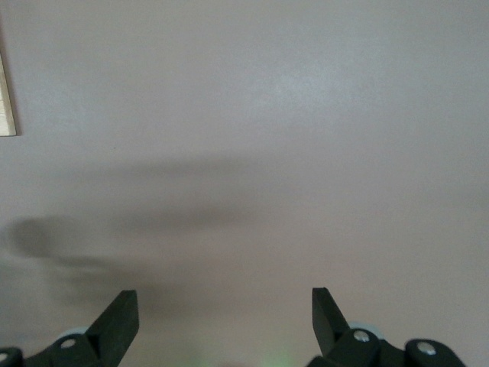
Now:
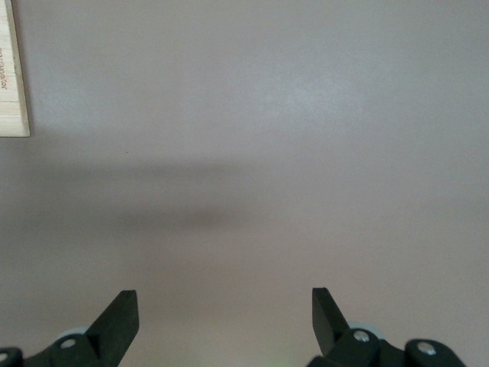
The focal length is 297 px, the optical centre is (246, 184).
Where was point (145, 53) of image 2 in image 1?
[128, 45]
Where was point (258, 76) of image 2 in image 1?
[244, 64]
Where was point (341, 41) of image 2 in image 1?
[327, 26]
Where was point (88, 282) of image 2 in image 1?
[82, 280]
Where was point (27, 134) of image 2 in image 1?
[13, 133]
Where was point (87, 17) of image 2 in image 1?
[67, 11]
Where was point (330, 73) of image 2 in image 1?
[317, 58]
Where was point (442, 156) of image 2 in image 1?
[435, 140]
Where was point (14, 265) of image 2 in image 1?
[8, 266]
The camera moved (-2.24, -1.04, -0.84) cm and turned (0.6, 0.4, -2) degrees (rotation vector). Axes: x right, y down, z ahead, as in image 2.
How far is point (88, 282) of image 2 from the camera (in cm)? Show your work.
Match in image 1: (82, 280)
Lens distortion: small
Without the rotation = (82, 280) rotated by (-0.6, -0.4, 2) degrees = (75, 278)
Disparity in x = 75 - 88 = -13 px
Pixels from centre = 75 - 246 = -171 px
Depth = (focal length * move right - pixels from centre * move ahead) / disparity = (297 * (-2.24) - (-171) * (-0.84)) / (-13) = (-665.28 - 143.64) / (-13) = -808.92 / (-13) = 62.2 cm
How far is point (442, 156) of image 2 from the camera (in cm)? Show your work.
Match in image 1: (435, 140)
Lens distortion: small
Without the rotation = (435, 140) rotated by (-0.6, -0.4, 2) degrees = (433, 150)
Disparity in x = 433 - 442 = -9 px, too small to triangulate
Estimated depth: about 55.2 cm
